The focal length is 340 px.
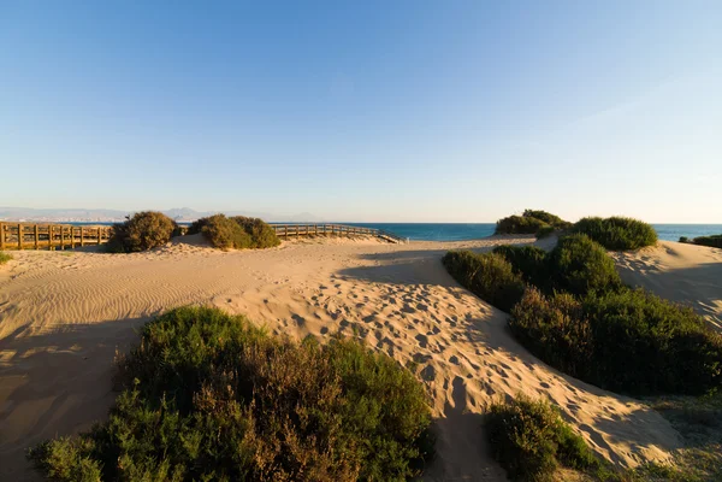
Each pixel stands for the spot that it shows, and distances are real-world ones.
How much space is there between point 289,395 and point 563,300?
6618 mm

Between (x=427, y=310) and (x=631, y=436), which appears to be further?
(x=427, y=310)

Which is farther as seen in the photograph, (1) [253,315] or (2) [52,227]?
(2) [52,227]

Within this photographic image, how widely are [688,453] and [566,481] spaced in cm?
190

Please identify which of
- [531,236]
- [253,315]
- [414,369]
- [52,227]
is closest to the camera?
[414,369]

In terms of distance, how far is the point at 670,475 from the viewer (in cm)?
371

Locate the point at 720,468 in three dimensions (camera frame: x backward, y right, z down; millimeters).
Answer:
(-3848, 4043, 2553)

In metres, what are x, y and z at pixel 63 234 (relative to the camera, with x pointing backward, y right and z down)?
(-19.58, -17.06, -0.38)

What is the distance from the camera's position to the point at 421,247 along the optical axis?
63.5 ft

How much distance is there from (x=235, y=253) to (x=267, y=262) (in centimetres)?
436

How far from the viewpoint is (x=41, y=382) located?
4105mm

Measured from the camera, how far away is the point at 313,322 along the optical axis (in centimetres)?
630

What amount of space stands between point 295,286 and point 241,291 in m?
1.33

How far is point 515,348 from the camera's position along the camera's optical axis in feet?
21.4

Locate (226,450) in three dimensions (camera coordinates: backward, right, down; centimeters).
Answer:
(-303, -119, 185)

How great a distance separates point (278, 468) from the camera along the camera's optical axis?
2963mm

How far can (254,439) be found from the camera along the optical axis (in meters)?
2.99

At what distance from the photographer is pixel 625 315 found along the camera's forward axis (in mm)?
6625

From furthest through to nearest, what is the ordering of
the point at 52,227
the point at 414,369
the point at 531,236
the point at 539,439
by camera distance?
the point at 531,236 → the point at 52,227 → the point at 414,369 → the point at 539,439

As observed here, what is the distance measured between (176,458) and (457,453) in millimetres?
2858

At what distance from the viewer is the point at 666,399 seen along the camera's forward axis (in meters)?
5.50

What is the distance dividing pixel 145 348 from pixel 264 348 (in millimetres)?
1540

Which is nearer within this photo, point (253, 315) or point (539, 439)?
point (539, 439)
